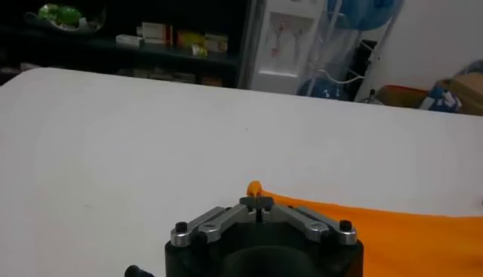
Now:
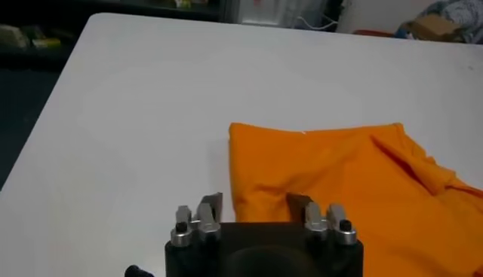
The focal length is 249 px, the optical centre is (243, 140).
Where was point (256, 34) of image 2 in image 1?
[236, 101]
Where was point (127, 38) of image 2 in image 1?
[49, 103]
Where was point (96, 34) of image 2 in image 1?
[9, 96]
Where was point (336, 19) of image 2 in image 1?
[363, 73]
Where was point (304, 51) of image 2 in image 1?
[296, 130]
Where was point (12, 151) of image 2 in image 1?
out of view
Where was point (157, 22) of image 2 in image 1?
[107, 82]
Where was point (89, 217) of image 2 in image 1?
out of view
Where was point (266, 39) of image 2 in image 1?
[246, 110]
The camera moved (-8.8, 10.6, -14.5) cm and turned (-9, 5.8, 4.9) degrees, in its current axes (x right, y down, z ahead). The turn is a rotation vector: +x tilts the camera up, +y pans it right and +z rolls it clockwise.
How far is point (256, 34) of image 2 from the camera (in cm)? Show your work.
Same point in image 1: (236, 101)
Lens distortion: small
Corrected for the turn = (236, 101) rotated by (9, -5.8, -4.9) degrees = (205, 61)
Disparity in x = 205 - 256 = -51 px
Pixels from centre = 205 - 243 = -38 px
Depth = (focal length * move right - pixels from centre * move ahead) / disparity = (249 * (-8.8) - (-38) * (-14.5)) / (-51) = (-2191.2 - 551) / (-51) = -2742.2 / (-51) = 53.8 cm
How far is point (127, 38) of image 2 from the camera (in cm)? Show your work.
Same point in image 1: (49, 103)
Lens distortion: small
Corrected for the turn = (49, 103) rotated by (9, -5.8, -4.9) degrees = (-7, 77)
Disparity in x = -7 - 127 = -134 px
Pixels from centre = -7 - 243 = -250 px
Depth = (focal length * move right - pixels from centre * move ahead) / disparity = (249 * (-8.8) - (-250) * (-14.5)) / (-134) = (-2191.2 - 3625) / (-134) = -5816.2 / (-134) = 43.4 cm
